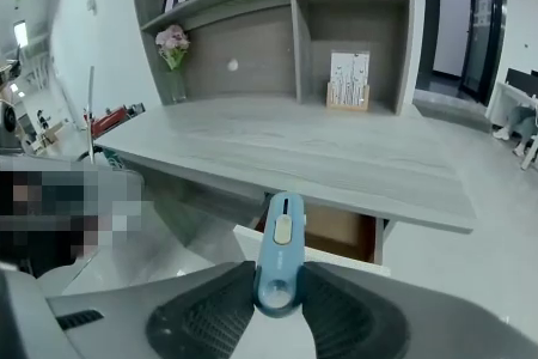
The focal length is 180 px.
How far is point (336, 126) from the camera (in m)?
0.349
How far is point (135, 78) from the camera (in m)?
0.943
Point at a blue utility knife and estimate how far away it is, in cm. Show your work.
Position in the image: (280, 248)
Opposite edges: (259, 250), (304, 257)
Size in pixels = √((304 - 259)² + (257 - 250)²) = 46 px
Actual size ≈ 3.2 cm
Depth = focal length · actual size / size in pixels = 180 · 3.2 / 46 = 12.5 cm
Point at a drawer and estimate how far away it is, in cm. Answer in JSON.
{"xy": [335, 230], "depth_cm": 31.4}
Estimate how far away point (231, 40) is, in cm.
54.9
